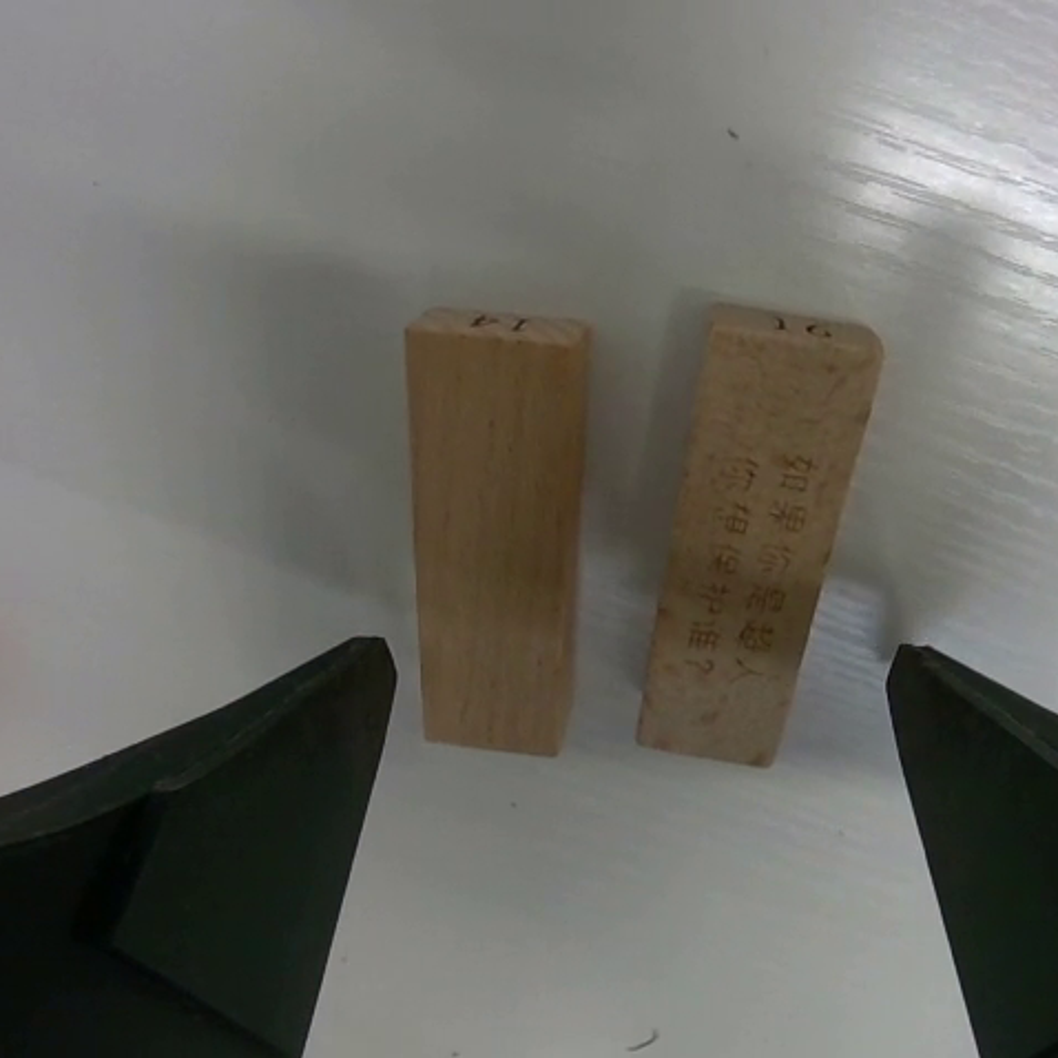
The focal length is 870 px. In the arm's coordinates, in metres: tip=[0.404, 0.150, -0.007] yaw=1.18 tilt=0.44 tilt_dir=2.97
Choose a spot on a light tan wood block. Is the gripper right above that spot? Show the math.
Light tan wood block: at (789, 386)
Going straight down, the gripper lands at: (638, 640)
Error right in the picture ≈ 0.023 m
Error up in the picture ≈ 0.050 m
Picture right, in the arm's axes = (cos(yaw), sin(yaw)) = (cos(1.18), sin(1.18)) = (0.381, 0.925)
Picture up, in the arm's axes = (-sin(yaw), cos(yaw)) = (-0.925, 0.381)
Move = error right · picture right + error up · picture up = 0.023 · (0.381, 0.925) + 0.050 · (-0.925, 0.381) = (-0.037, 0.040) m
Target = tip + move = (0.404, 0.150) + (-0.037, 0.040) = (0.367, 0.190) m
Length of the move = √((-0.037)² + 0.040²) = 0.054 m
Lined up (within 0.02 m)? 0.054 ≥ 0.02, so no
